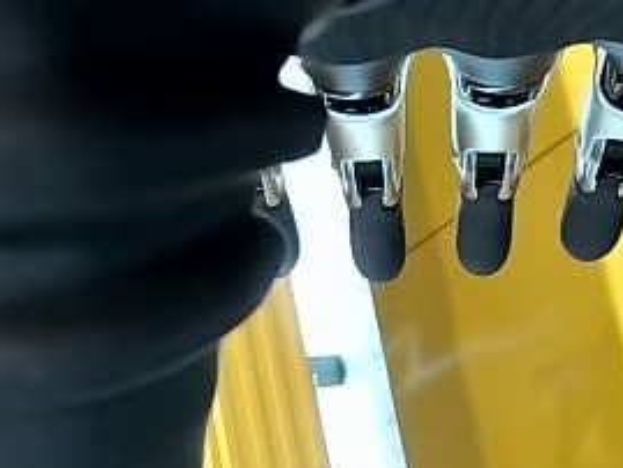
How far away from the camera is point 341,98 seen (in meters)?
0.145

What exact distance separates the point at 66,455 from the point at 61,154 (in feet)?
0.084

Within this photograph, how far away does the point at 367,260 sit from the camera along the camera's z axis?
177 mm

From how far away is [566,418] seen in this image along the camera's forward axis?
1.855 ft

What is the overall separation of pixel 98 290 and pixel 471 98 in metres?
0.106

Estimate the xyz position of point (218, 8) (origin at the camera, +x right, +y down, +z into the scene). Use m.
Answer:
(-0.006, -0.015, 0.056)

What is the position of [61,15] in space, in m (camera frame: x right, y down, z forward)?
(-0.014, -0.012, 0.049)

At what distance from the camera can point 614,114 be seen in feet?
0.424

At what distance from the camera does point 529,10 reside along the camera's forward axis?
8.7cm

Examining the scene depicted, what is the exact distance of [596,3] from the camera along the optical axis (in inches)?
3.39

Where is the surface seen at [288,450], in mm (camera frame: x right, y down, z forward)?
(-9, 76, 253)

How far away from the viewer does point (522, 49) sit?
95mm

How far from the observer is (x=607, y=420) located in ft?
1.707

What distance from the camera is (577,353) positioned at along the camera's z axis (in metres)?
0.550

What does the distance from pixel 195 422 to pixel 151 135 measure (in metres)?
0.028

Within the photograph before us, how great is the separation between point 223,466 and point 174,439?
18.2cm
